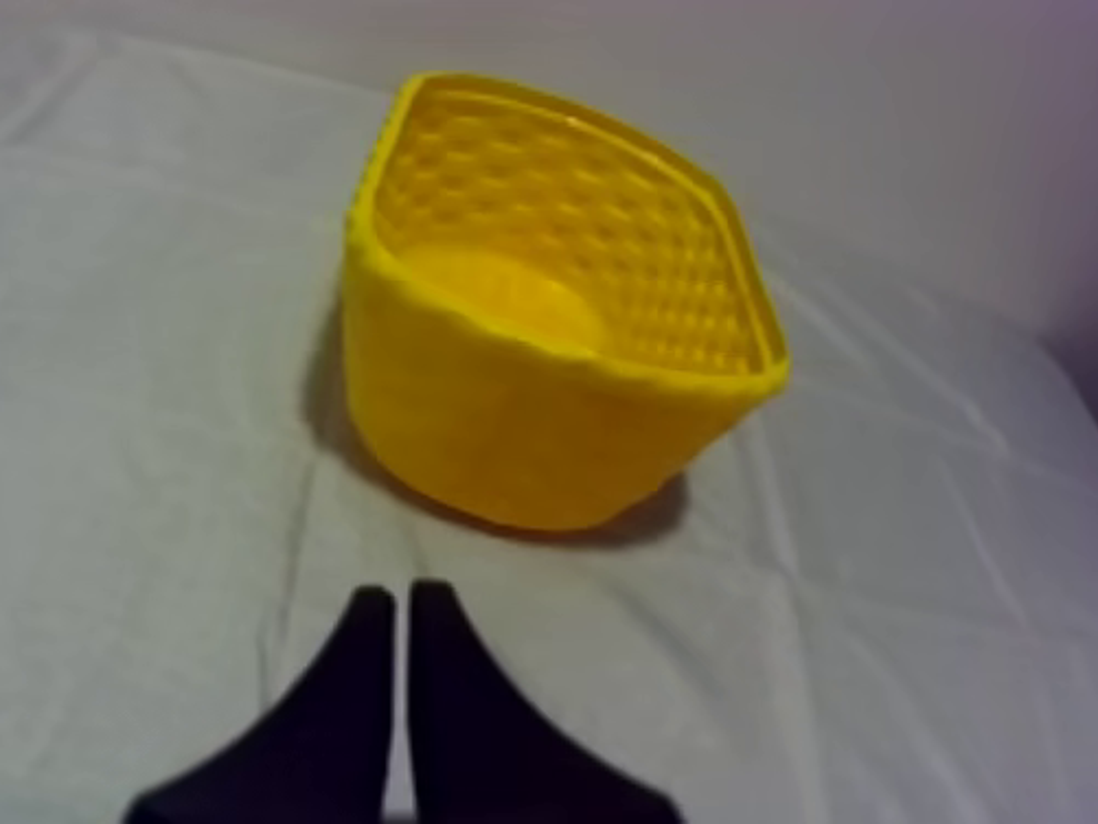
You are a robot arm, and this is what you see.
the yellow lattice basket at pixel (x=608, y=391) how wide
about 159 mm
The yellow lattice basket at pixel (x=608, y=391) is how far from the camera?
about 283 mm
